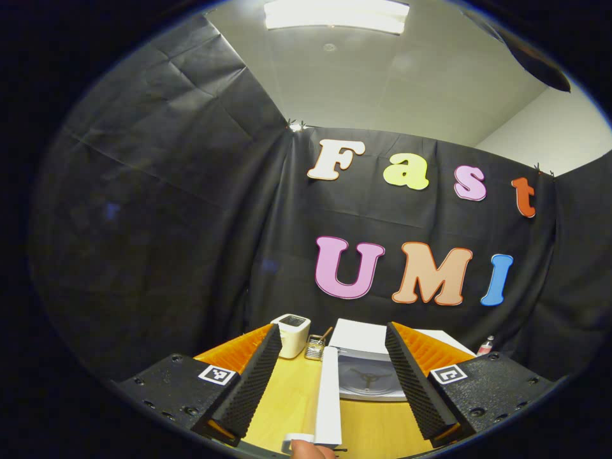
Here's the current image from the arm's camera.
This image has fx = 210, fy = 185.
dist the surface at [220, 169] to the surface at [301, 110] (centimeters)? No need to be exact. 196
The surface at [301, 110] vs the surface at [471, 116], which is nearer the lens? surface at [471, 116]
Is it the surface at [416, 269] or the surface at [247, 259] that's closer to the camera? surface at [416, 269]
Work out which of the surface at [271, 331] and the surface at [234, 356] is closer to the camera. surface at [234, 356]
Find the distance between the surface at [416, 269] and the surface at [234, 356]. (Unit: centimeters) No need to be exact. 87
